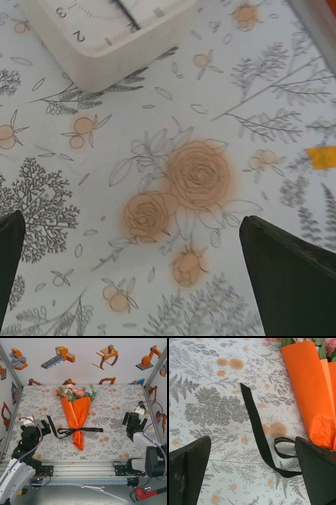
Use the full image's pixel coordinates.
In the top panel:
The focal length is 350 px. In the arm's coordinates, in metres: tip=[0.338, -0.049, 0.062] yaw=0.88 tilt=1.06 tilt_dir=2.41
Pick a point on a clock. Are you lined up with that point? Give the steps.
Clock: pixel (107, 18)
Going straight down, the gripper lands at: (125, 229)
Error right in the picture ~ -0.014 m
Error up in the picture ~ 0.116 m
Picture right, in the arm's axes = (cos(yaw), sin(yaw)) = (cos(0.88), sin(0.88)) = (0.637, 0.771)
Picture up, in the arm's axes = (-sin(yaw), cos(yaw)) = (-0.771, 0.637)
Move = error right * picture right + error up * picture up = -0.014 * (0.637, 0.771) + 0.116 * (-0.771, 0.637) = (-0.098, 0.063) m
New position = tip + move = (0.338, -0.049) + (-0.098, 0.063) = (0.240, 0.014) m
Distance to move = sqrt((-0.098)**2 + 0.063**2) = 0.117 m
Lined up (within 0.02 m)? 0.117 >= 0.02, so no
